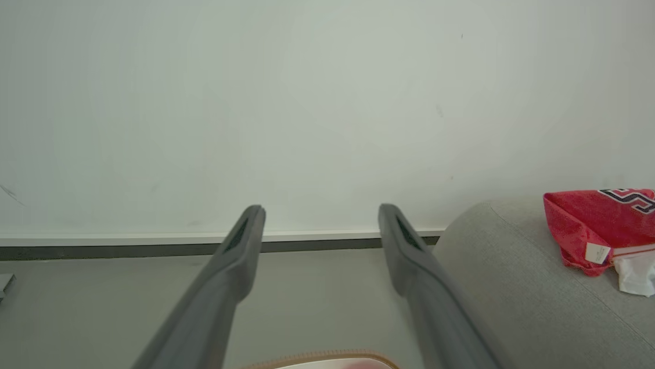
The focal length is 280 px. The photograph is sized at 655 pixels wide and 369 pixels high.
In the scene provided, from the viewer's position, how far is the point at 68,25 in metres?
0.404

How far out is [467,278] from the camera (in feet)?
1.783

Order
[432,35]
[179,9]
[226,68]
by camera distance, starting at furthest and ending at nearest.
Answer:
[432,35], [226,68], [179,9]

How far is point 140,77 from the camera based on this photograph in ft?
1.543

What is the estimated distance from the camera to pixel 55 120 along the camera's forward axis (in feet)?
1.509

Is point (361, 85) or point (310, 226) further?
point (310, 226)

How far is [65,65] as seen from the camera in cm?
42.8

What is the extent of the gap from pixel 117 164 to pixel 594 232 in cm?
81.9

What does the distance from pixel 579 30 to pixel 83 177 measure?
115.0 centimetres

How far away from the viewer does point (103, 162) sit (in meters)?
0.520

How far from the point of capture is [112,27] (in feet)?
1.388

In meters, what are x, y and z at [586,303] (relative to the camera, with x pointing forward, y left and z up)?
(0.385, -0.361, -0.165)

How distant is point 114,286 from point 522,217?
828mm

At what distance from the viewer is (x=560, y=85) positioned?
2.449 ft

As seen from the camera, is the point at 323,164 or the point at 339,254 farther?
the point at 339,254

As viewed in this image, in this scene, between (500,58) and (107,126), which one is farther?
(500,58)

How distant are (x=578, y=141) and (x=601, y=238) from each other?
0.647 metres

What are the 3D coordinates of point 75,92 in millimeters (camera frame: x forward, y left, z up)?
(449, 429, 158)

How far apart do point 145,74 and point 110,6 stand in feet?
0.350

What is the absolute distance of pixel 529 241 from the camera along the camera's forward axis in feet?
1.565

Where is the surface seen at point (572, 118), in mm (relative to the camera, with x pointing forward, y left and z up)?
(824, -710, 192)

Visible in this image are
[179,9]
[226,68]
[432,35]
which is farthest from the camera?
[432,35]

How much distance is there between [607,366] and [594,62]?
0.762 metres
